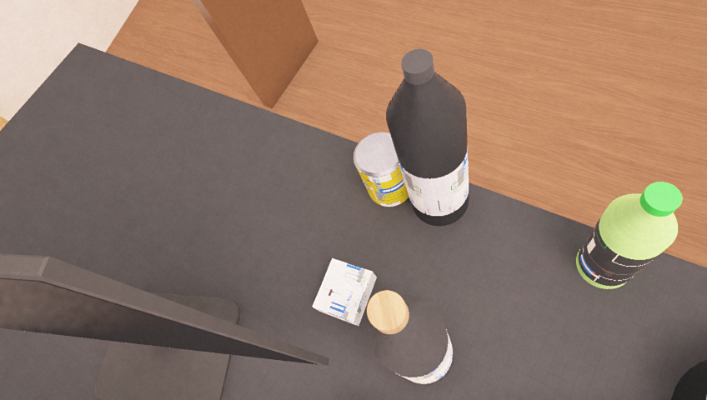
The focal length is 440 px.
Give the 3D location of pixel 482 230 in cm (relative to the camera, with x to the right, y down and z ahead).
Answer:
(19.1, 4.5, 64.8)

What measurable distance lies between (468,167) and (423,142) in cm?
132.9

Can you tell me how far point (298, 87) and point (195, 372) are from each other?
1.693 meters

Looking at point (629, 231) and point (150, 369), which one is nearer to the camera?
point (629, 231)

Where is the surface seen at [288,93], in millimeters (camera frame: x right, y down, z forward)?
(-315, -519, 2135)

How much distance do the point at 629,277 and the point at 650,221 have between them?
141 millimetres

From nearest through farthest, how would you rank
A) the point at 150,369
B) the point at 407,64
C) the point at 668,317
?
the point at 407,64, the point at 668,317, the point at 150,369

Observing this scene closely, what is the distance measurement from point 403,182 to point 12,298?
0.489 metres

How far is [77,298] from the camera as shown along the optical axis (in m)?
0.210

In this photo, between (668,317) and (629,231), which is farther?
(668,317)

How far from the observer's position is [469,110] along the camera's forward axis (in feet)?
6.049

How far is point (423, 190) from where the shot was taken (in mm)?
566

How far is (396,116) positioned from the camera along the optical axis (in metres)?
0.464

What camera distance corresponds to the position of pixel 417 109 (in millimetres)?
441

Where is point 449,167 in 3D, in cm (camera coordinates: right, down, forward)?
(11.4, -3.8, 51.6)

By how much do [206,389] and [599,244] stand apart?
560 mm

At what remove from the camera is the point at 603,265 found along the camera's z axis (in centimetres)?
51.5

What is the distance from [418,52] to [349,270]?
0.334m

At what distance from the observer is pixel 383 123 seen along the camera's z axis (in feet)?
6.306

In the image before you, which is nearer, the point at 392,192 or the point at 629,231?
the point at 629,231

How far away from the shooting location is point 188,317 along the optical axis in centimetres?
25.2

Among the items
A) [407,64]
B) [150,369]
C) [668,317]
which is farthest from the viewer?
[150,369]

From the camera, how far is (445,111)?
446 millimetres
